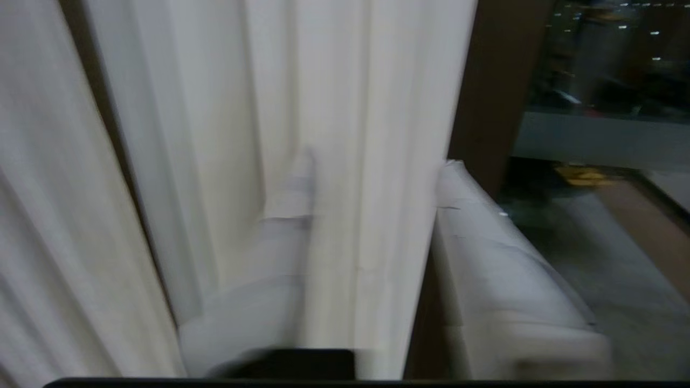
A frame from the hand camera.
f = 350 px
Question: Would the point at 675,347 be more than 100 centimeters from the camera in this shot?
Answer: yep

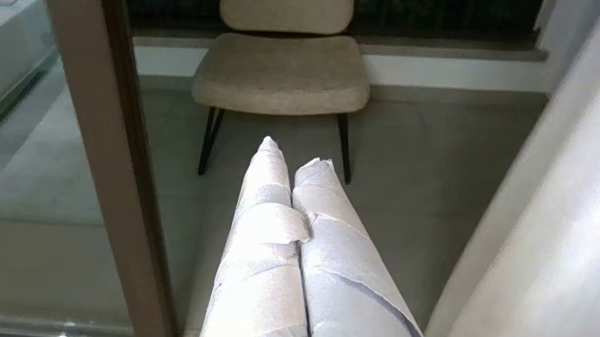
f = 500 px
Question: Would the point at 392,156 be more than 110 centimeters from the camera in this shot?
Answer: yep

